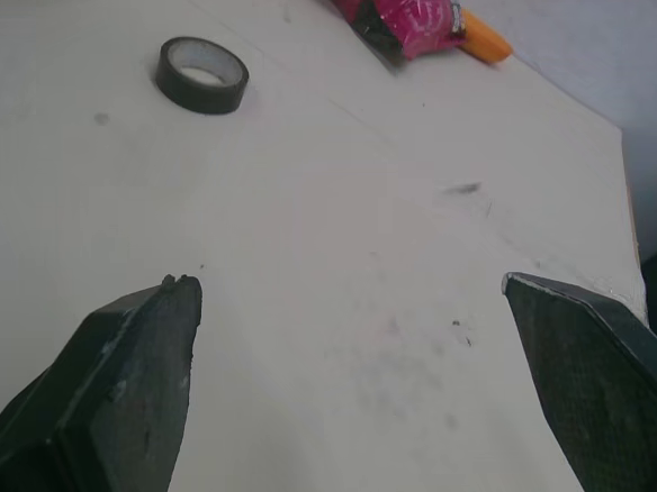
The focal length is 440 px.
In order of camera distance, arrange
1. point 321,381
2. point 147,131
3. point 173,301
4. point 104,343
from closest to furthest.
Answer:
point 104,343 → point 173,301 → point 321,381 → point 147,131

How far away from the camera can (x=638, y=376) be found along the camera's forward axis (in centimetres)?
6.1

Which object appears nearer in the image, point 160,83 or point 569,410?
point 569,410

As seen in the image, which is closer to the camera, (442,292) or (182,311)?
(182,311)

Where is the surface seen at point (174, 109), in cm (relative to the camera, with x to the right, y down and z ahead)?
(-8.5, -7.6, 24.4)

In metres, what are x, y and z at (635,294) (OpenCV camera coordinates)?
(0.230, 0.037, 0.332)

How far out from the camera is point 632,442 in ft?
0.205

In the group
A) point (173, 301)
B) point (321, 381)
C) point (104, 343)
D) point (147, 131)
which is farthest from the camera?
point (147, 131)

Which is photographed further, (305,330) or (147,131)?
(147,131)

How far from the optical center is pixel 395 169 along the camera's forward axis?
30.1cm

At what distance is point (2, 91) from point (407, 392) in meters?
0.226

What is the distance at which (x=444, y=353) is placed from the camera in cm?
21.2

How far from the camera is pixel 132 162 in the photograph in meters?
0.206

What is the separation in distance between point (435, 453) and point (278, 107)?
219 millimetres

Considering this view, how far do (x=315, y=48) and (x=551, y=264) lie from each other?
24.9cm

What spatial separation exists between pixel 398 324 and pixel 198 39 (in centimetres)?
20.6

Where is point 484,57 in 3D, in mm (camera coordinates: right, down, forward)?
(185, -225, 527)

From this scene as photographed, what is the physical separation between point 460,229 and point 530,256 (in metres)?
0.057

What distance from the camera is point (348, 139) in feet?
0.981

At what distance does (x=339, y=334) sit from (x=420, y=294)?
0.058m

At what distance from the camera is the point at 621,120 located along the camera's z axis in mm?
609

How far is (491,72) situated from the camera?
530 millimetres

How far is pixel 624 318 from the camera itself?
0.070 m
